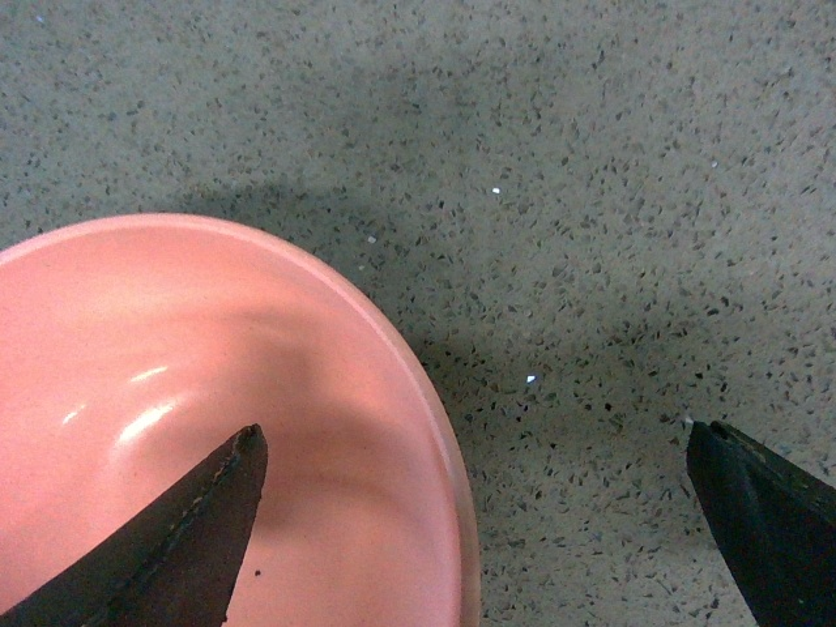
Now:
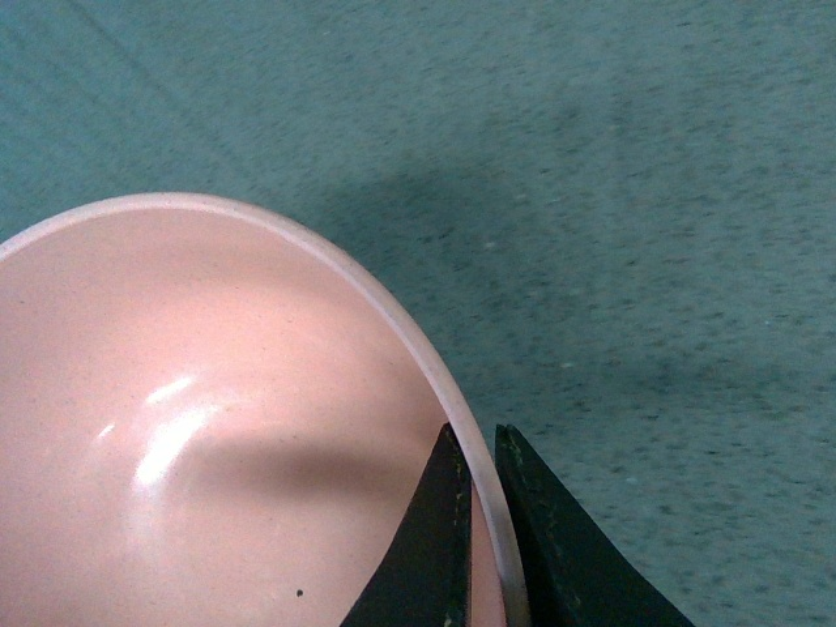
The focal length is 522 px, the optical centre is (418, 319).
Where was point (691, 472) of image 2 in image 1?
hidden
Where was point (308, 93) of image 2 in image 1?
out of view
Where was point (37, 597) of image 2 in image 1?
out of view
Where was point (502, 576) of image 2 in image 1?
on the gripper
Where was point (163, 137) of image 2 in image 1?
out of view
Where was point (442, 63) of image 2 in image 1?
out of view
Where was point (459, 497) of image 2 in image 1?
on the gripper
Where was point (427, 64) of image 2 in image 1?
out of view
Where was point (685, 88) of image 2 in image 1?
out of view
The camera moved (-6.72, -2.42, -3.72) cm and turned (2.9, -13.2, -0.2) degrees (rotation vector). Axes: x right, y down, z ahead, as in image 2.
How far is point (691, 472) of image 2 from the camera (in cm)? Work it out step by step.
Match in image 1: hidden, so can't triangulate
Depth ≈ 18.7 cm
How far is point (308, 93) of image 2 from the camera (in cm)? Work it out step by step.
Match in image 1: out of view, so can't triangulate
Depth ≈ 30.3 cm
